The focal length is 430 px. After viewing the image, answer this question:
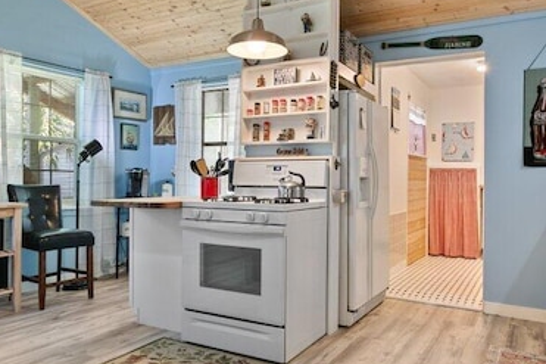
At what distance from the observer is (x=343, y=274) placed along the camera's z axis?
3.29 m

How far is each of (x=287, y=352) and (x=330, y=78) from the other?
1895 millimetres

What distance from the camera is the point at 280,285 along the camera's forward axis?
8.51 feet

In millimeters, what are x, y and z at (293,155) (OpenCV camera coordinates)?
(172, -212, 3375)

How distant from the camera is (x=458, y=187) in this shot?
6031mm

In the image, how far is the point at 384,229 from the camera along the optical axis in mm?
3773

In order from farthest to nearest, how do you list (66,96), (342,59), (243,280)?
1. (66,96)
2. (342,59)
3. (243,280)

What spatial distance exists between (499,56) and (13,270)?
4392mm

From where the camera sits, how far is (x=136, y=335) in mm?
3202

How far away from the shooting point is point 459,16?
3508 millimetres

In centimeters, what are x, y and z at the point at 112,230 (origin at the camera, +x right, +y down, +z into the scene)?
(-177, 53, 509)

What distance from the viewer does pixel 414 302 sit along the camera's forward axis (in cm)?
383

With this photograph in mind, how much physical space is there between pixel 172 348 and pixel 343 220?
145 centimetres

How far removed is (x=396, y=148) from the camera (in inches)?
199

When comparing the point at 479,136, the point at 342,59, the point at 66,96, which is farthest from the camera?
the point at 479,136

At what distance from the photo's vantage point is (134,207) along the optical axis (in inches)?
115

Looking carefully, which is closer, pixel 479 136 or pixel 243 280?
pixel 243 280

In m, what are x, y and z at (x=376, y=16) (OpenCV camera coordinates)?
(0.93, -1.48, 3.75)

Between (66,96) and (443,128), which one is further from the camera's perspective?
(443,128)

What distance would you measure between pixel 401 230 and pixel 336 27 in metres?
2.85

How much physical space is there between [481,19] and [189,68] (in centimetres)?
336

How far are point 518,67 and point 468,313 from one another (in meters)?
2.06

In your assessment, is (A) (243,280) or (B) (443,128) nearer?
(A) (243,280)
